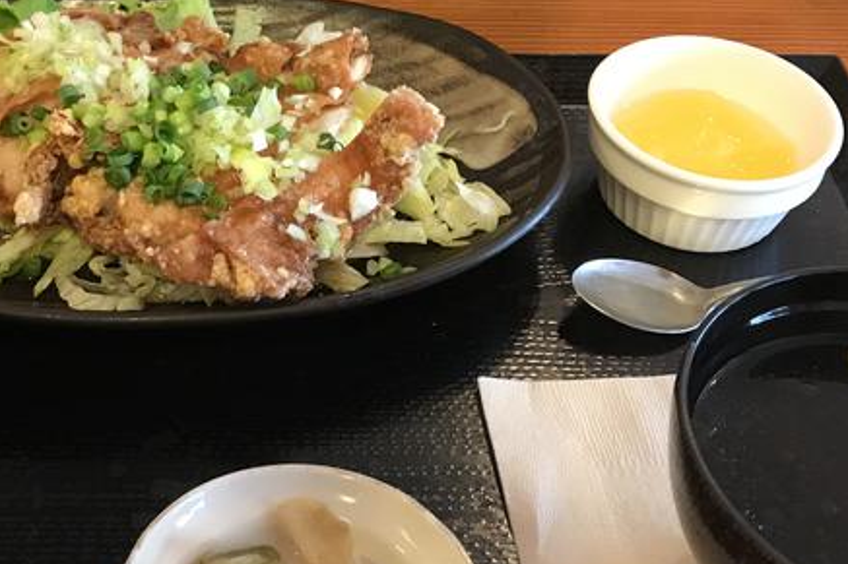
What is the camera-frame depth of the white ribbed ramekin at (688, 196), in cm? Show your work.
Edge pixels: (588, 138), (843, 138)
Physical size parallel to the image plane ≈ 9.1 cm
Apparent size = 843 − 588 = 255 px
Focal length ≈ 1230 px
Distance = focal length × physical size ÷ apparent size = 1230 × 9.1 ÷ 255 = 43.9 cm
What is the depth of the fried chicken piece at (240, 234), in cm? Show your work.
Edge pixels: (68, 220), (442, 118)
Physical size parallel to the image plane ≈ 12.7 cm
Apparent size = √((442 − 68)² + (220 − 118)²) = 388 px
Distance = focal length × physical size ÷ apparent size = 1230 × 12.7 ÷ 388 = 40.3 cm
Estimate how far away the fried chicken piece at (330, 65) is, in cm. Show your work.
Edge pixels: (289, 69), (371, 69)
Physical size parallel to the image plane ≈ 2.9 cm
Apparent size = 371 − 289 = 82 px
Distance = focal length × physical size ÷ apparent size = 1230 × 2.9 ÷ 82 = 43.5 cm
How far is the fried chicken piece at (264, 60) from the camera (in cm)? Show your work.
Edge pixels: (227, 60), (292, 60)
Physical size parallel to the image plane ≈ 2.4 cm
Apparent size = 292 − 227 = 65 px
Distance = focal length × physical size ÷ apparent size = 1230 × 2.4 ÷ 65 = 45.4 cm
